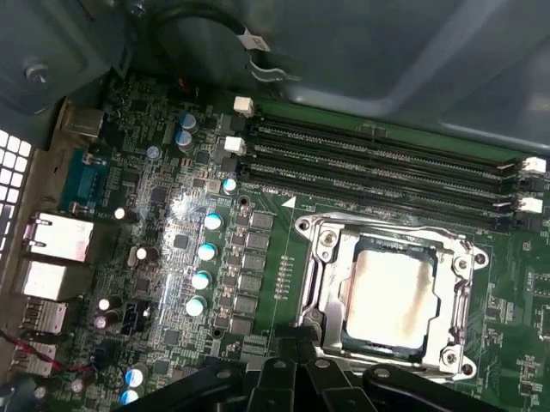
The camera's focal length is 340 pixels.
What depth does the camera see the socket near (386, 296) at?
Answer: It's about 16.6 centimeters away.
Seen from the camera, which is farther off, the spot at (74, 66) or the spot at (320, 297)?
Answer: The spot at (320, 297) is further away.
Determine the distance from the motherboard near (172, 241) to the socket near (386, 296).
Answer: Approximately 11.0 centimeters.
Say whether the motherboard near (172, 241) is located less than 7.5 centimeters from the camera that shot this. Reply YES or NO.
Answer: NO
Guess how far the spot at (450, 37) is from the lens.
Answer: Approximately 11.9 centimeters.
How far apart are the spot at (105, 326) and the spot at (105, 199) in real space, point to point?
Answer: The distance is about 6.2 centimeters.
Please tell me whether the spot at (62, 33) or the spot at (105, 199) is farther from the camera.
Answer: The spot at (105, 199) is more distant.
